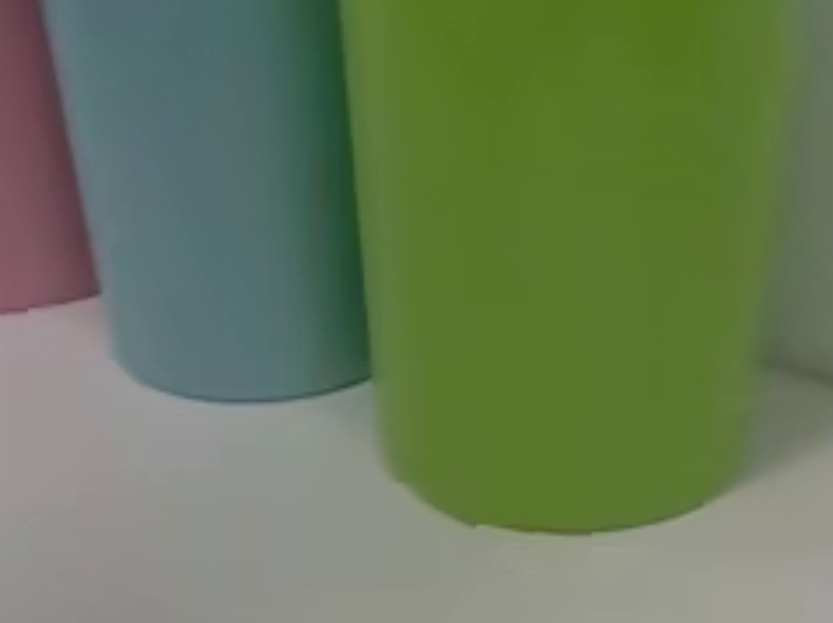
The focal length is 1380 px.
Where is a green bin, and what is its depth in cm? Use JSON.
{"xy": [568, 99], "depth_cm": 41.6}
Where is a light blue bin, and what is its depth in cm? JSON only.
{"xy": [190, 5], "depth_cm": 50.3}
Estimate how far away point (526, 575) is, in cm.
48.6
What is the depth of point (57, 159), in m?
0.651
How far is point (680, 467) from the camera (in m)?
0.501
